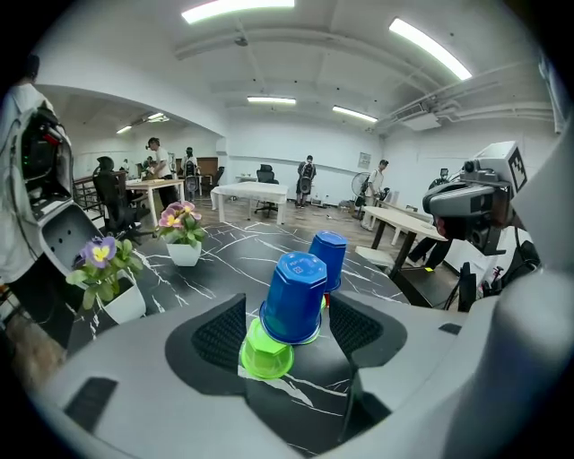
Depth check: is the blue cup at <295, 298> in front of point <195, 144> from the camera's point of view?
Yes
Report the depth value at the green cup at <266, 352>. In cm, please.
10.4 cm
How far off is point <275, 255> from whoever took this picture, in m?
0.404 m
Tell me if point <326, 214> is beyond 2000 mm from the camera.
Yes
